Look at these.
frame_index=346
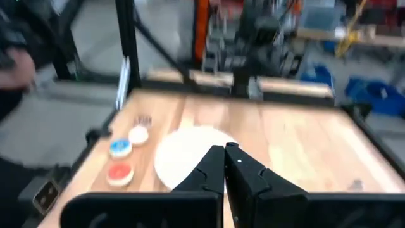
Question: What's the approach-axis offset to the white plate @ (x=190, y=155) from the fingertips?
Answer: roughly 30.3 cm

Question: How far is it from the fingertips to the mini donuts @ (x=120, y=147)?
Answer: roughly 40.1 cm

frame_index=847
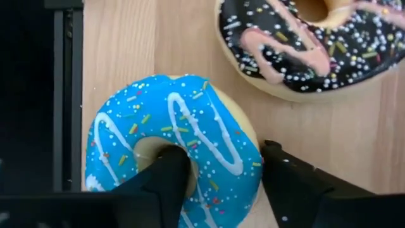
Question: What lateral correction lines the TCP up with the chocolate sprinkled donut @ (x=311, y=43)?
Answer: right by 2.9 cm

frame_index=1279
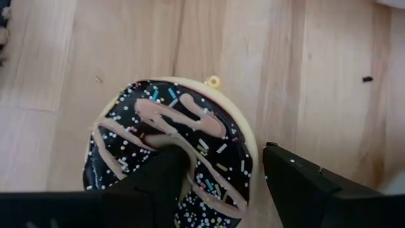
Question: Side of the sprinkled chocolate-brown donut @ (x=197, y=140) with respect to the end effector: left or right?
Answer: left

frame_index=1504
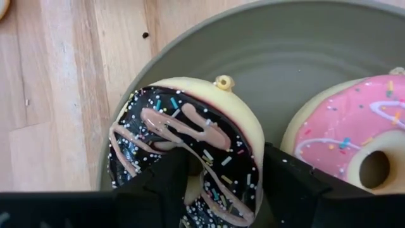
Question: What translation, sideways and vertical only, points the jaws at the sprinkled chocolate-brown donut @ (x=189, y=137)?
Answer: left by 1.6 cm / up by 1.9 cm

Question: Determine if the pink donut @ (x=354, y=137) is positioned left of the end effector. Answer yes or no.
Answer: no

